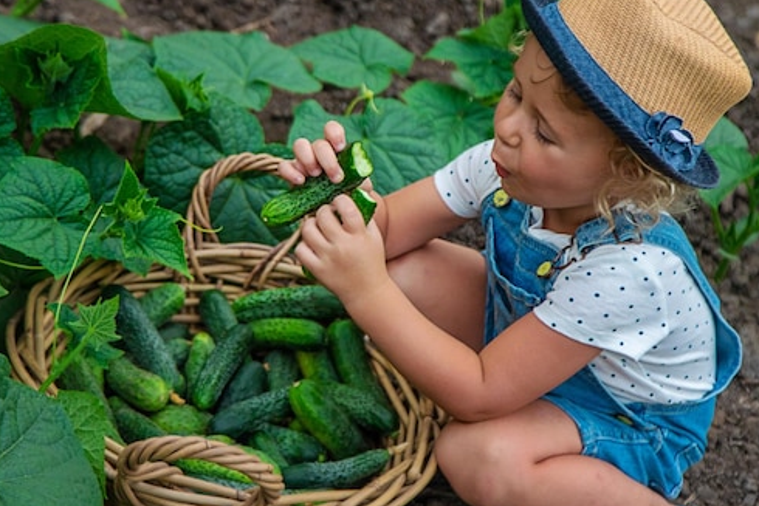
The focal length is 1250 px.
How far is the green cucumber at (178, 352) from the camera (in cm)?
379.3
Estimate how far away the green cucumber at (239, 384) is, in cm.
370.6
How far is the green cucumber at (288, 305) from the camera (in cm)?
385.5
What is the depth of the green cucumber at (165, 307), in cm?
379.6
